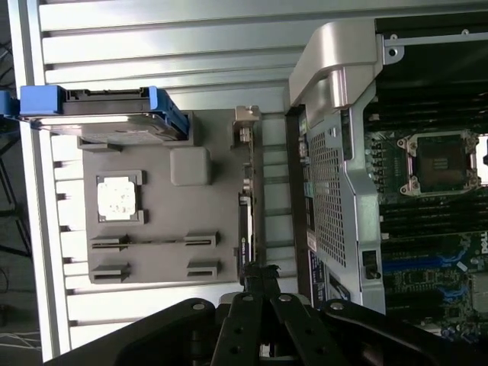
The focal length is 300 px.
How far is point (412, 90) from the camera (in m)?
0.348
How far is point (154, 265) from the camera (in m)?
0.368
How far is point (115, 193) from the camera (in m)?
0.349
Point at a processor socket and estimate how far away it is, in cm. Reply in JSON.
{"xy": [441, 158], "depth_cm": 35.4}
